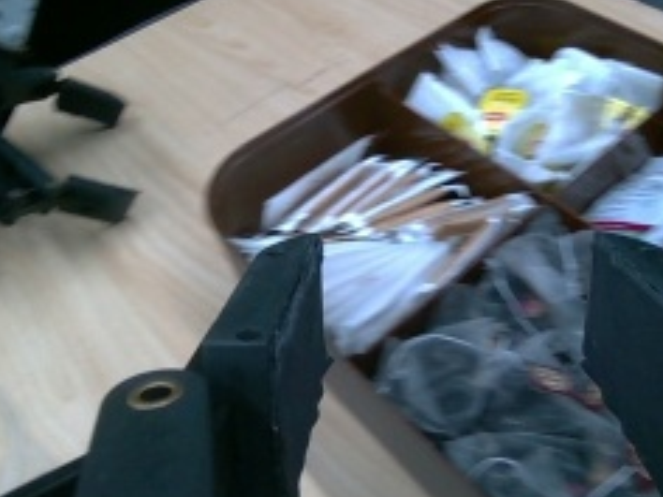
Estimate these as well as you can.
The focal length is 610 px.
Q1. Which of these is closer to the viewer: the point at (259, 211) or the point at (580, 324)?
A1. the point at (580, 324)

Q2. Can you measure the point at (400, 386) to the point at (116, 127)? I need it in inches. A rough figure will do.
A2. 12 inches

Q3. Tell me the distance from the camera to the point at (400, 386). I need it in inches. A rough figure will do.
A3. 9 inches

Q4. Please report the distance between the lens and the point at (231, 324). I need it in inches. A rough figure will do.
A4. 3 inches

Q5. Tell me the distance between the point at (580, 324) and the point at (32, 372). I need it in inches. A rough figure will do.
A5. 11 inches

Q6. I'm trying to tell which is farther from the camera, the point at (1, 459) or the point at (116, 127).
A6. the point at (116, 127)

